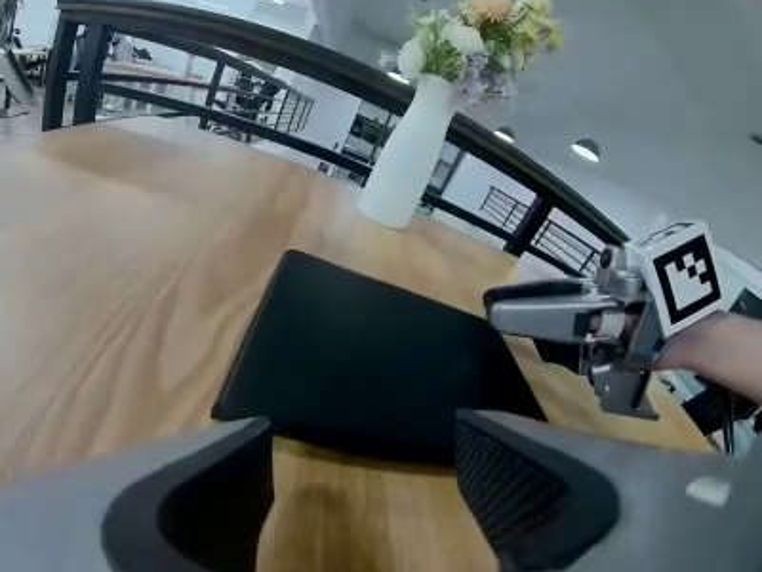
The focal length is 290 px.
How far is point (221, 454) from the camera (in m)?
0.057
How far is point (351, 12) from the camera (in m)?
3.503
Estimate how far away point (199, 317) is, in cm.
15.8
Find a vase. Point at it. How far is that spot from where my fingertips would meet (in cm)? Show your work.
Where the fingertips would meet: pixel (377, 412), depth ~ 11.0 cm
Vase: pixel (408, 161), depth ~ 41.5 cm
Forward = object depth - fingertip depth = 41.5 - 11.0 = 30.5 cm
Right of the fingertips ~ 6.9 cm
Down from the fingertips ~ -23.3 cm
Distance = sqrt(forward**2 + right**2 + down**2) = sqrt(30.5**2 + 6.9**2 + (-23.3)**2) = 39.0 cm
